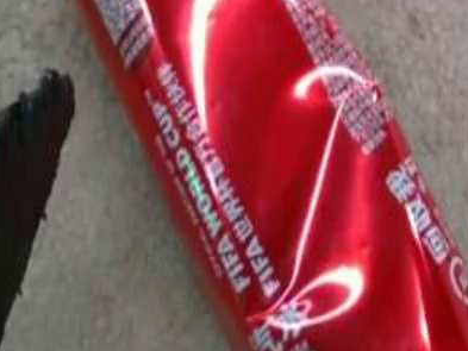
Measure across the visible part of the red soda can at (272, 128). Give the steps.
Physical size ≈ 6.1 cm
Edge pixels: (161, 183), (376, 79)
Size in the image = sqrt((376 - 161)^2 + (183 - 79)^2) = 239 px
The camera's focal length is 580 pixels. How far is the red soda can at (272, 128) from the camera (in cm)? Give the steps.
Depth = focal length * physical size / size in the image = 580 * 6.1 / 239 = 14.8 cm
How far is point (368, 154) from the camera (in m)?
0.147
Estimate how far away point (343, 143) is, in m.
0.146
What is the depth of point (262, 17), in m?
0.151
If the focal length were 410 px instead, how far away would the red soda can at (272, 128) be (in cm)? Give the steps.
Depth = focal length * physical size / size in the image = 410 * 6.1 / 239 = 10.5 cm
